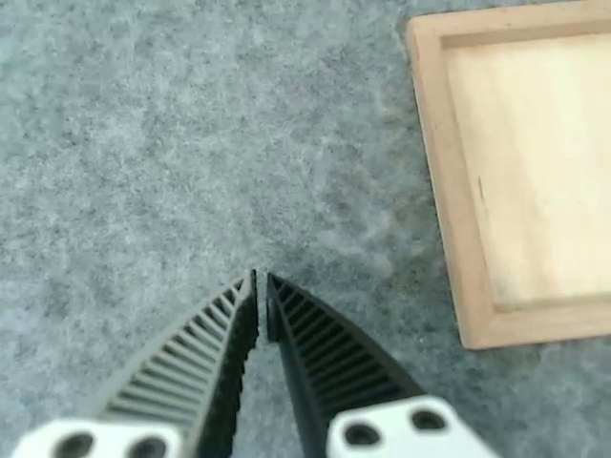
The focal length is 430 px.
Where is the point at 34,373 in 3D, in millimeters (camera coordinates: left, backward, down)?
(85, -135, 44)

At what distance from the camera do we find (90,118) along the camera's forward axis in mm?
152

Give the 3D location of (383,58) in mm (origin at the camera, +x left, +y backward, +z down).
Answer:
(-27, -151, -61)

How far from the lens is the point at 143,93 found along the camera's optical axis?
0.153 meters

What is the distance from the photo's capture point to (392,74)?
14.9cm

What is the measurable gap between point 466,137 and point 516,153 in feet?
0.056

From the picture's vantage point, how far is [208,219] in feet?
0.468

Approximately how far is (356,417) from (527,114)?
119 mm

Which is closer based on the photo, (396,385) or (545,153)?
(396,385)

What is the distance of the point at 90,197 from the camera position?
0.146 meters

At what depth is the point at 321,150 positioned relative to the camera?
0.145 metres

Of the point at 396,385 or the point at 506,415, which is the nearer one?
the point at 396,385

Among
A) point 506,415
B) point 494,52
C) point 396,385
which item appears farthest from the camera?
point 494,52

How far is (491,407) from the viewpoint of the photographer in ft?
0.417

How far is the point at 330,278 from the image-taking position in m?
0.137

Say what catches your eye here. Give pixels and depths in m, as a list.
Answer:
- tray (433,171): 0.139 m

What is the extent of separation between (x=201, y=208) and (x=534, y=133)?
112 mm

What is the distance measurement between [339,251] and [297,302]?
2.9cm
